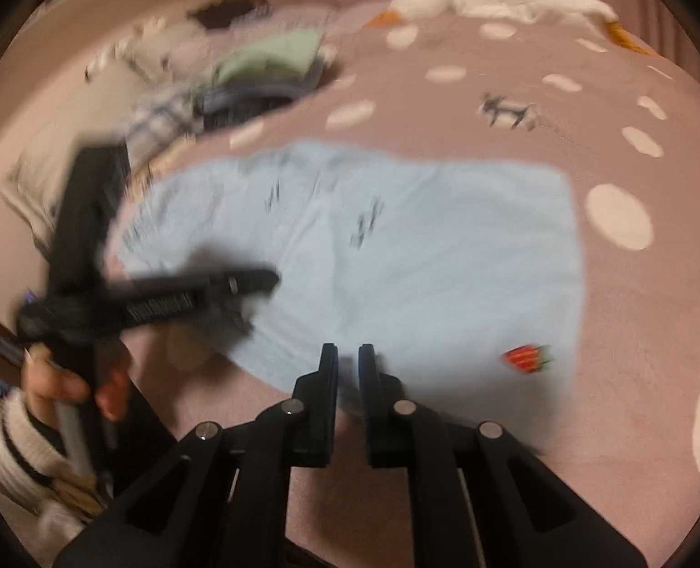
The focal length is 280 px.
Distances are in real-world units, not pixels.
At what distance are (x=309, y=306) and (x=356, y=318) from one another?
0.033 meters

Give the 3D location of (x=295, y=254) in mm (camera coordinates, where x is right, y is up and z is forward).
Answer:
(-39, 21, 197)

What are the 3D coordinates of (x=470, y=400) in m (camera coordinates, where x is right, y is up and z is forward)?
(0.053, -0.052, 0.108)

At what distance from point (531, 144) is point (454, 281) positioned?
177 millimetres

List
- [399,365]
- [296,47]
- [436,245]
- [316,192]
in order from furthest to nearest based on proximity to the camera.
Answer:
1. [296,47]
2. [316,192]
3. [436,245]
4. [399,365]

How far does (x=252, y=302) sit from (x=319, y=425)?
0.132 meters

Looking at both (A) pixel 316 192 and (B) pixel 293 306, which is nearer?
(B) pixel 293 306

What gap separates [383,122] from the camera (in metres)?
0.280

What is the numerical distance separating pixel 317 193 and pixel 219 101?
388 millimetres

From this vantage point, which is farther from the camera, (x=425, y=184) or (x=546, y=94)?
(x=546, y=94)

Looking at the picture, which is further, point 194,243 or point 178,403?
point 194,243

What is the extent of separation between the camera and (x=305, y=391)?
0.089 meters

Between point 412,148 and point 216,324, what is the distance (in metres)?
0.228

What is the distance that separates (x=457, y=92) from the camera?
0.283 metres

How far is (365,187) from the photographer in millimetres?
200

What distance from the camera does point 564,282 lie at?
0.122 metres

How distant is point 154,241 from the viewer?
0.947 feet

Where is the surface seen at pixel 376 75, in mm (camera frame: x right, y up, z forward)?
(46, 363, 384)

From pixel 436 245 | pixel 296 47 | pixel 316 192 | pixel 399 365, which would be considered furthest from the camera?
pixel 296 47

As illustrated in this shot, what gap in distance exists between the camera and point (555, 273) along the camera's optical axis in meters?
0.126

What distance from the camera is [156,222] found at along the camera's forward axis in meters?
0.315

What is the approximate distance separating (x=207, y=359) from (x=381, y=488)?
0.465 feet

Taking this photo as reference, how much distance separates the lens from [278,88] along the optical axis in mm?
387
